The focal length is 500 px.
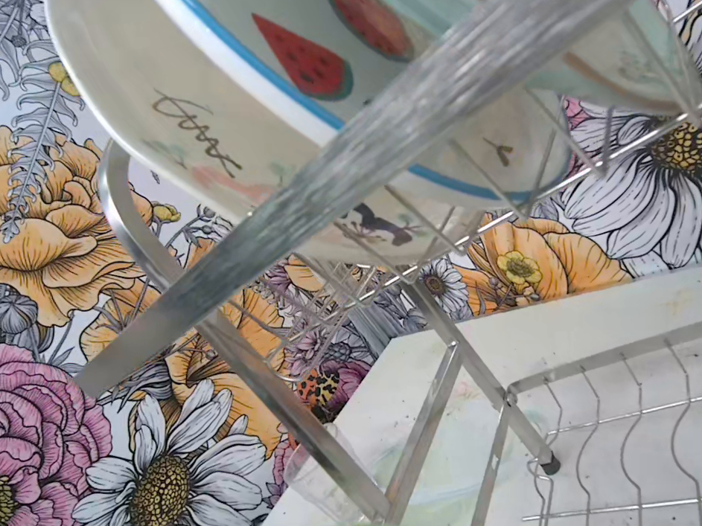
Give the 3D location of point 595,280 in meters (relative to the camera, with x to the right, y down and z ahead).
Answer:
(0.320, 0.024, 0.643)

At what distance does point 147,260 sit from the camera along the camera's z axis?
0.266 m

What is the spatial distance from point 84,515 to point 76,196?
1.402 feet

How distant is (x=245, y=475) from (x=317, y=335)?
0.839ft

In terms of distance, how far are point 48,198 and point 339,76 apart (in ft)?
2.414

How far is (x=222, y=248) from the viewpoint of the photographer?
12.5cm

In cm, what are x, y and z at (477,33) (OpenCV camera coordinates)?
(1.9, -3.2, 7.6)

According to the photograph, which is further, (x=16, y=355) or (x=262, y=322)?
(x=262, y=322)

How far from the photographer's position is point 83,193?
0.785m

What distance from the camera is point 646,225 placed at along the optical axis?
555 millimetres

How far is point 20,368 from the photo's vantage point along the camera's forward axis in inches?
27.06

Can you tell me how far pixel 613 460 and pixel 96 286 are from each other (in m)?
0.706

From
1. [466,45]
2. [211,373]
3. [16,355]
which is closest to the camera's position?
[466,45]

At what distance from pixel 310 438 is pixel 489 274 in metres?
0.527

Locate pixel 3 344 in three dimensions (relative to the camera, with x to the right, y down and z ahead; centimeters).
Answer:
(-46.3, 10.4, 68.5)

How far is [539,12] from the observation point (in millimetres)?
71

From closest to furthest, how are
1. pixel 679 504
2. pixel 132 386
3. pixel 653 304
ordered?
pixel 679 504, pixel 653 304, pixel 132 386

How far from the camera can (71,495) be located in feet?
2.235

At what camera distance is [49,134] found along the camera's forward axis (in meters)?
0.780

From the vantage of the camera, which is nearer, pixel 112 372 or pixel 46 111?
pixel 112 372

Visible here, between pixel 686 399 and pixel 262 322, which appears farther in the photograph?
pixel 262 322

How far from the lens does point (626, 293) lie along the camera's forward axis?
1.840 ft

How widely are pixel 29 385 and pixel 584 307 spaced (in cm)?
72.9
